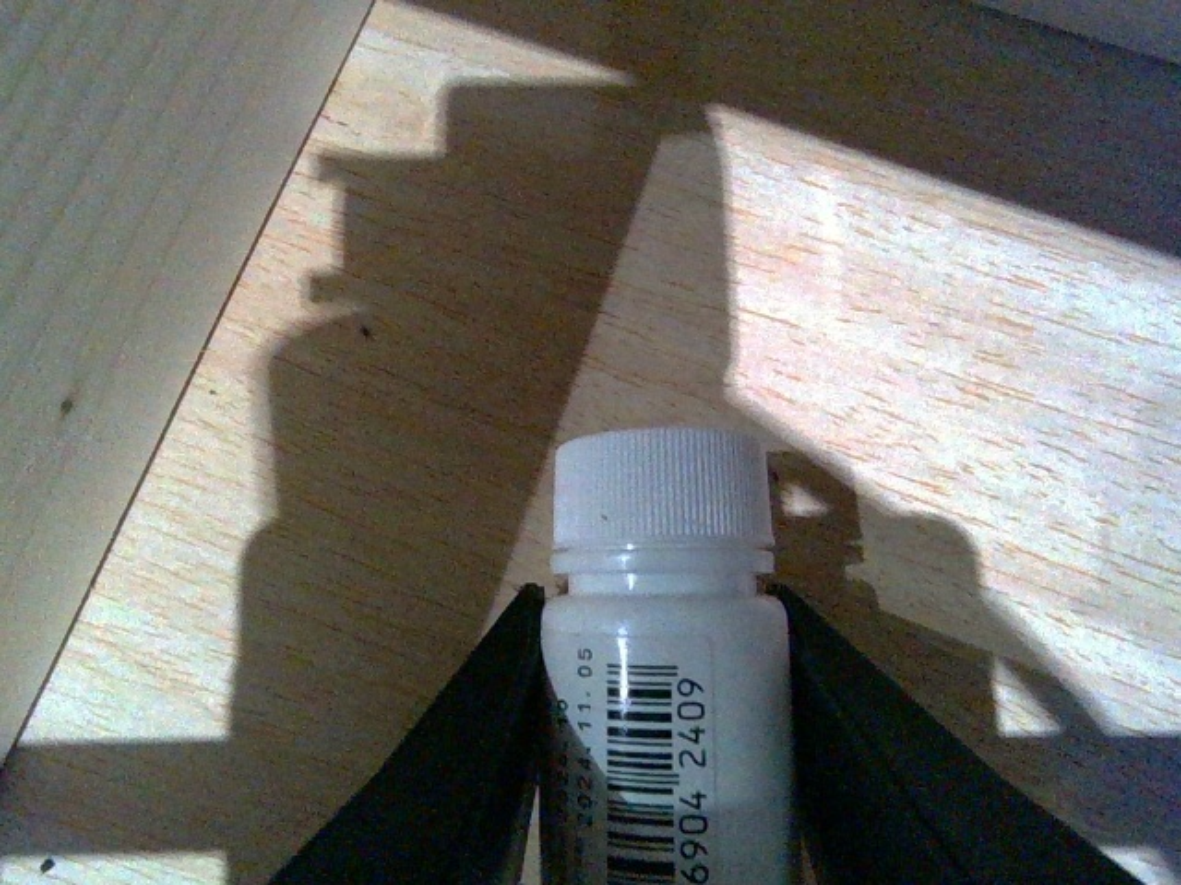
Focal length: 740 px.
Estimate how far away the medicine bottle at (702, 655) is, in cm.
8.5
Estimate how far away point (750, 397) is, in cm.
11.8
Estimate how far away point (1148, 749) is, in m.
0.106
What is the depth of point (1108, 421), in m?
0.115
